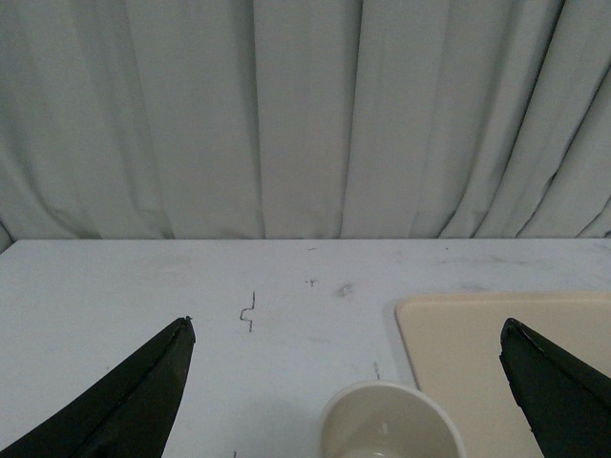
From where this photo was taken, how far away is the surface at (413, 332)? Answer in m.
0.441 metres

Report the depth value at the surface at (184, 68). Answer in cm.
44.3 centimetres

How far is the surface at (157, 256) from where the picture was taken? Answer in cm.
57.0 centimetres

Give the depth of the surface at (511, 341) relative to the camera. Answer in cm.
9.5 centimetres

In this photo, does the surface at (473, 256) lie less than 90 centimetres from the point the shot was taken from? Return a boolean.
True

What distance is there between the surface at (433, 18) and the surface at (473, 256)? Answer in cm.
33.4 centimetres

